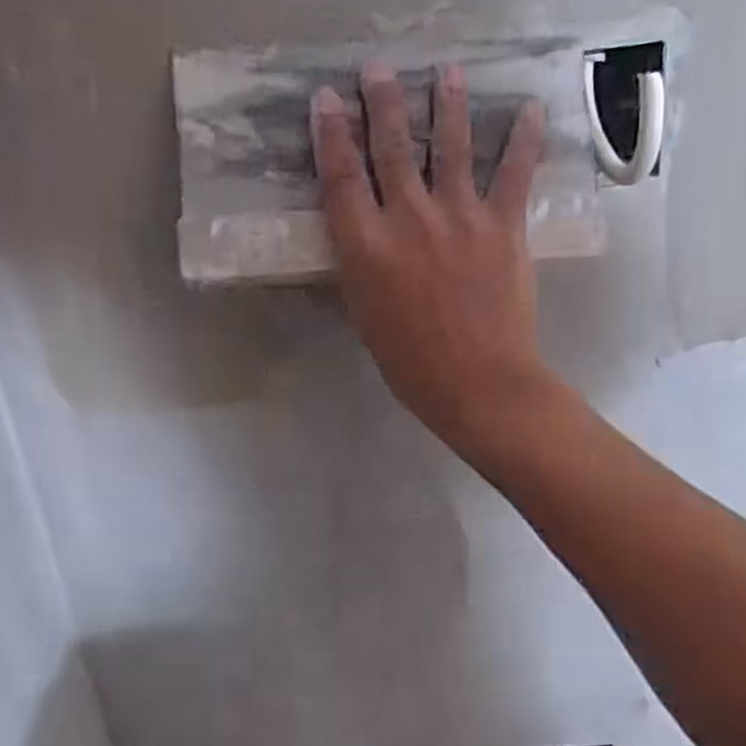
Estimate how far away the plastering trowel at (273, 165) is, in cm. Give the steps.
Edges: (180, 170), (592, 151)
True size ≈ 19.6 cm
Size in pixels = √((592 - 180)² + (170 - 151)²) = 412 px
Focal length ≈ 770 px
Distance from the camera = focal length · true size / size in pixels = 770 · 19.6 / 412 = 36.6 cm
